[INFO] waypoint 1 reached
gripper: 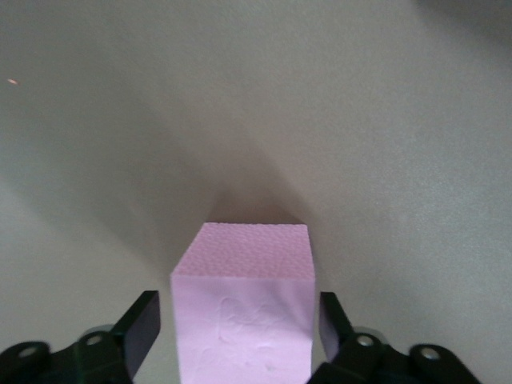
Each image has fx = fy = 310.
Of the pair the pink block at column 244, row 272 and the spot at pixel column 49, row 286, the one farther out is the spot at pixel column 49, row 286.
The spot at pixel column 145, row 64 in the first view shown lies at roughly 16.1 cm from the camera.
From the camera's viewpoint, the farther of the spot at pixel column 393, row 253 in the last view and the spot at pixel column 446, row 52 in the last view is the spot at pixel column 393, row 253 in the last view.
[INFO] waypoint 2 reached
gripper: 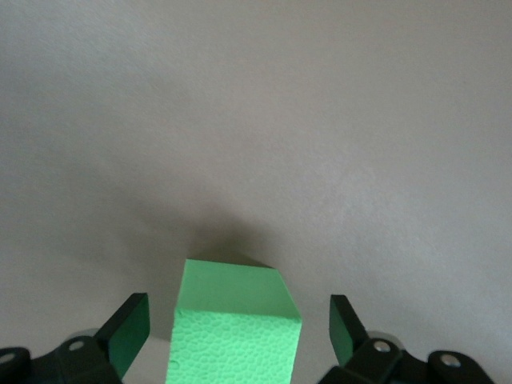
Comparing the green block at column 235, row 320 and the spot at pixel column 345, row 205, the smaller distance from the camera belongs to the green block at column 235, row 320.
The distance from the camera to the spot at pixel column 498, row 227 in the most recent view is 21.9 cm.
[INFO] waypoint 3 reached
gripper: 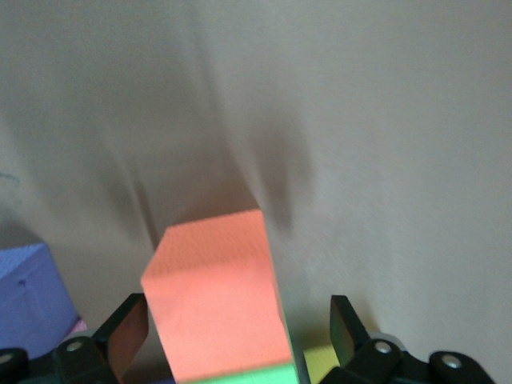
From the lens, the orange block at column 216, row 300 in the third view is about 13.5 cm away.
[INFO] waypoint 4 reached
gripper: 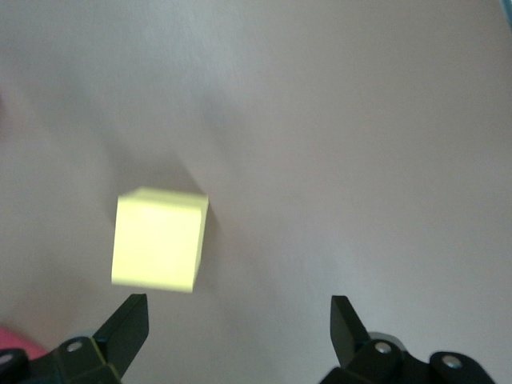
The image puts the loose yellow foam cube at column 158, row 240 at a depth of 22.6 cm.
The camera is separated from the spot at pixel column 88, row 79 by 26.5 cm.
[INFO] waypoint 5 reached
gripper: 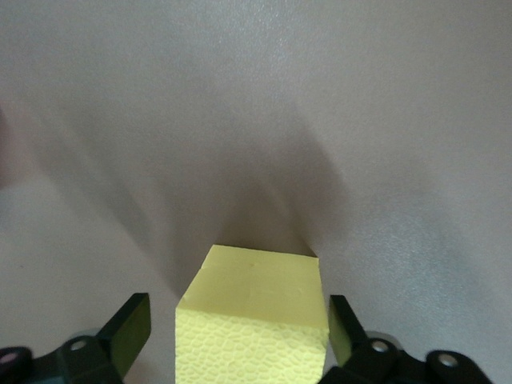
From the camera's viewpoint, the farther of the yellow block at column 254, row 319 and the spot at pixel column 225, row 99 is the spot at pixel column 225, row 99.
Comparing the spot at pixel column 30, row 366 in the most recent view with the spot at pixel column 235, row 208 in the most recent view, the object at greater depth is the spot at pixel column 235, row 208 in the most recent view.
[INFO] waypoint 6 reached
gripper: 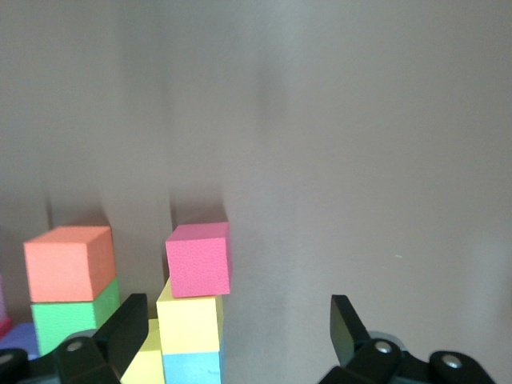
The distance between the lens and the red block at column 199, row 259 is 29.3 cm.
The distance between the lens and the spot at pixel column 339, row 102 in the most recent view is 33.2 cm.
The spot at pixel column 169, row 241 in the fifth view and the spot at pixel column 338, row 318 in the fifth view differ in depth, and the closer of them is the spot at pixel column 338, row 318 in the fifth view.
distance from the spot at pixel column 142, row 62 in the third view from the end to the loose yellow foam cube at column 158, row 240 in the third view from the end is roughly 15.5 cm
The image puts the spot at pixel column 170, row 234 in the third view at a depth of 17.5 cm.
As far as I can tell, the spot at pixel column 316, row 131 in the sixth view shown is 33.8 cm from the camera.
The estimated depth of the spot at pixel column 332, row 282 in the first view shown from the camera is 18.7 cm.
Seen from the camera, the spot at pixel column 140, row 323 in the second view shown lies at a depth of 14.2 cm.
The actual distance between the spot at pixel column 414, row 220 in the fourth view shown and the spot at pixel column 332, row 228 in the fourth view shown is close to 8.4 cm.
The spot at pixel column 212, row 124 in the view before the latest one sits 16.3 cm from the camera.
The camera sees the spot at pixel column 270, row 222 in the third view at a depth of 19.3 cm.
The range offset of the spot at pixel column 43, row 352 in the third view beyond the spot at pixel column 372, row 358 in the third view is 7.5 cm.
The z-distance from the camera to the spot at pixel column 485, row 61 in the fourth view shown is 28.7 cm.
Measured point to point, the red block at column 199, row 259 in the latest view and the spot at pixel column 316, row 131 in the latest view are 18.2 cm apart.
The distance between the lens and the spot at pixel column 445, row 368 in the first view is 9.2 cm.
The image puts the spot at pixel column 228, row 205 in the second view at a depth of 19.3 cm.
